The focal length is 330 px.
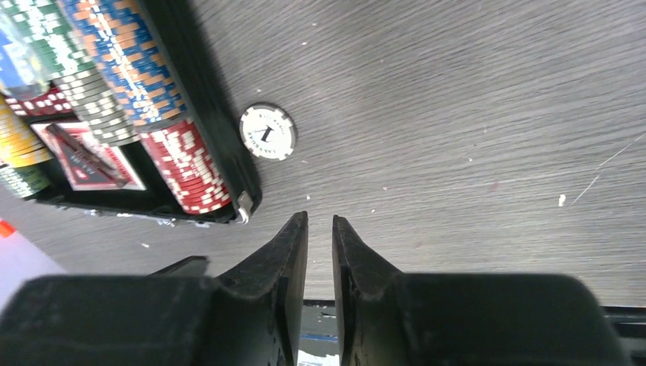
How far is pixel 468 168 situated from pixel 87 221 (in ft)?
1.50

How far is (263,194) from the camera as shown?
265mm

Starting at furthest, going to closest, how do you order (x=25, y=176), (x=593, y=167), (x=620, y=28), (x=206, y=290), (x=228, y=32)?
(x=25, y=176)
(x=228, y=32)
(x=593, y=167)
(x=620, y=28)
(x=206, y=290)

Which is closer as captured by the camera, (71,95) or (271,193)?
(71,95)

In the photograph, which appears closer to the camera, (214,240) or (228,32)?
(228,32)

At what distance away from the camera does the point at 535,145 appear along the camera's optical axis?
0.17 metres

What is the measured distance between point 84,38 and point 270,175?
134 millimetres

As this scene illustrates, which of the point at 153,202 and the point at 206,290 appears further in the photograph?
the point at 153,202

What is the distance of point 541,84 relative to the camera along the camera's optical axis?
14.9cm

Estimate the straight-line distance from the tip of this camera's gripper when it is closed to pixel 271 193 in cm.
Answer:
11.8

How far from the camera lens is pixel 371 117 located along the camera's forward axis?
19.0 centimetres

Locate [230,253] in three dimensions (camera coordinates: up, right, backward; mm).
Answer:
(-73, -99, -344)

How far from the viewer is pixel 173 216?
0.27m

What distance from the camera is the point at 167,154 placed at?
0.20 m

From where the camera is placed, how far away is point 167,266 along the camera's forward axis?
1.380ft

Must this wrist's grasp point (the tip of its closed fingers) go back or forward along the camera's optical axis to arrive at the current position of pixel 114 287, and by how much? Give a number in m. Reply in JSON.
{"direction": "back", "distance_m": 0.116}

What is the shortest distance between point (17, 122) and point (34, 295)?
0.33m

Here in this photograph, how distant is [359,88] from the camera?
7.13 inches

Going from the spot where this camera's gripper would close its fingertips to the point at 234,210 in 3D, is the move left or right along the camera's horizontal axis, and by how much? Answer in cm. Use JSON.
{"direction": "left", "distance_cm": 6.2}

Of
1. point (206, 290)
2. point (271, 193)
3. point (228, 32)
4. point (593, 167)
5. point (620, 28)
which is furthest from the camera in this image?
point (271, 193)

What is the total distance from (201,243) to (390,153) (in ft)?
0.80

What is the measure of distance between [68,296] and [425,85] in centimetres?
16.7

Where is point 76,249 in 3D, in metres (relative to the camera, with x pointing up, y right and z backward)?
(-0.101, -0.382, -0.501)

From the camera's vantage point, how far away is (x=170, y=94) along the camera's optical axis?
0.606 ft

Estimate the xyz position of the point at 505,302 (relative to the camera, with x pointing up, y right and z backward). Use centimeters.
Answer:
(-1.2, 1.8, -3.2)

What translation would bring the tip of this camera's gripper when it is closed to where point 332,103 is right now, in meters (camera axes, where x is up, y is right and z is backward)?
(0.064, 0.007, -0.043)

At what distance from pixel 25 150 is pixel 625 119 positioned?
41.3 centimetres
